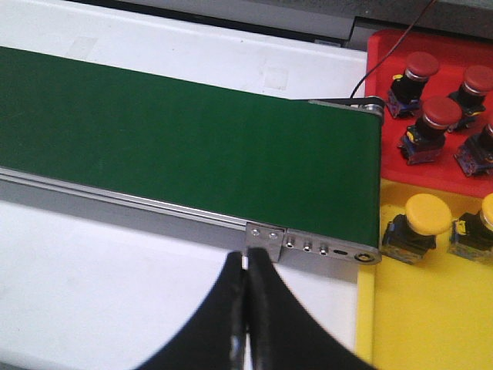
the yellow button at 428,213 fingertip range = 251 millimeters
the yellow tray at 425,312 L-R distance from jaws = right: 160 millimeters
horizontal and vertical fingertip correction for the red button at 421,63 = right: 191 millimeters / up: 39 millimeters
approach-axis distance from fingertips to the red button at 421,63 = 343 millimeters
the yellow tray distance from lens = 347 millimeters
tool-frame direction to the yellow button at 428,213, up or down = down
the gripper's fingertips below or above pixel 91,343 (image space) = above
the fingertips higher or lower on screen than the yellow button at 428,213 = lower
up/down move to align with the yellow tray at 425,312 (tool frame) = down: 167 millimeters
